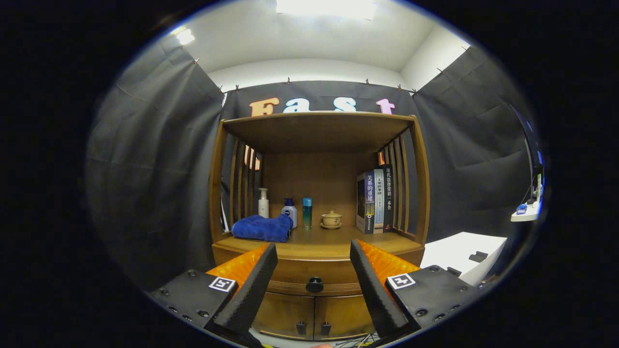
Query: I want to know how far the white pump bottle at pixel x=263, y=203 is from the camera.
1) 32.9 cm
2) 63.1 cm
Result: 2
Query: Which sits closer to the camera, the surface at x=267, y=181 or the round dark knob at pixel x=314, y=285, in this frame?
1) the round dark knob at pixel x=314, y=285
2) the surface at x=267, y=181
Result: 1
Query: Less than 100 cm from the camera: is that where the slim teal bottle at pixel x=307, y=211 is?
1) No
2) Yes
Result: 2
